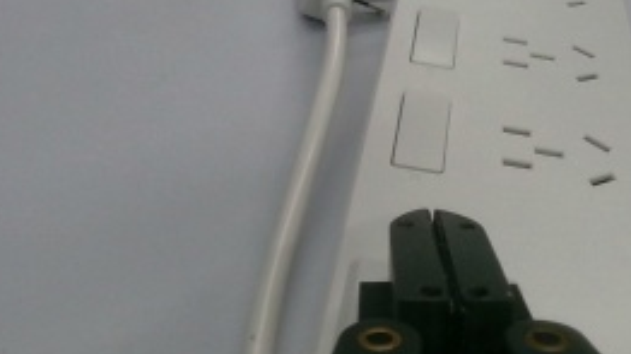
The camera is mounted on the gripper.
> Would someone who claims the switch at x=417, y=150 lies left of the image centre be mistaken?
Yes
> If the power strip were slid straight up to the top edge of the photo, would it still be in the right half?
Yes
> If an object at the centre and the power strip were listed from left to right, would the power strip be listed before or after the centre object?
After
